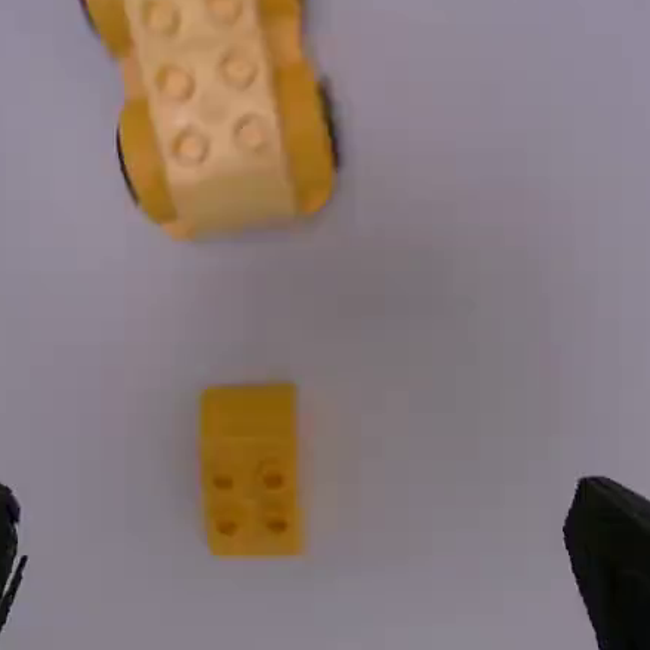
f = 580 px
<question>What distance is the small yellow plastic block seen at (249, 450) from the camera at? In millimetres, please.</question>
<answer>169 millimetres</answer>
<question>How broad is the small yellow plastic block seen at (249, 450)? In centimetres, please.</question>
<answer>3 centimetres</answer>
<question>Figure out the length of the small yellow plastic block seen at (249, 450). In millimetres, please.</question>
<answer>51 millimetres</answer>
